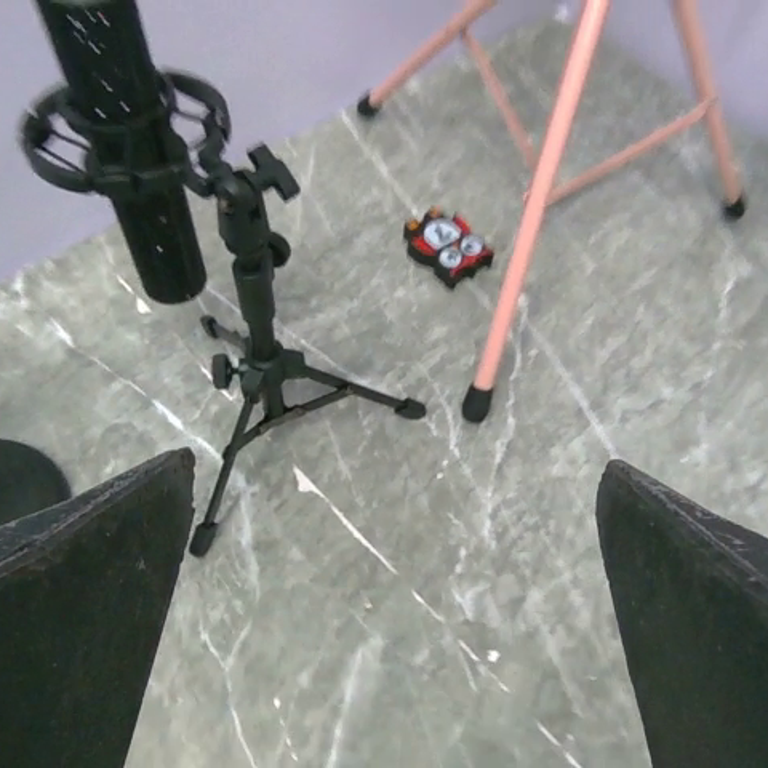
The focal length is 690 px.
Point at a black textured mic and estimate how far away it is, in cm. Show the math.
Location: (116, 108)
Opposite edges: (87, 160), (172, 128)
Span in pixels = sqrt((172 - 87)^2 + (160 - 128)^2) = 91 px
Physical span ≈ 4.2 cm
Distance from the camera = focal length * physical span / span in pixels = 690 * 4.2 / 91 = 31.8 cm
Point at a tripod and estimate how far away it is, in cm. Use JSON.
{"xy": [271, 367], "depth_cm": 40.7}
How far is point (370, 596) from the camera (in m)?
0.426
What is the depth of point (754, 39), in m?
0.707
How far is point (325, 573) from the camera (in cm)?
43.1
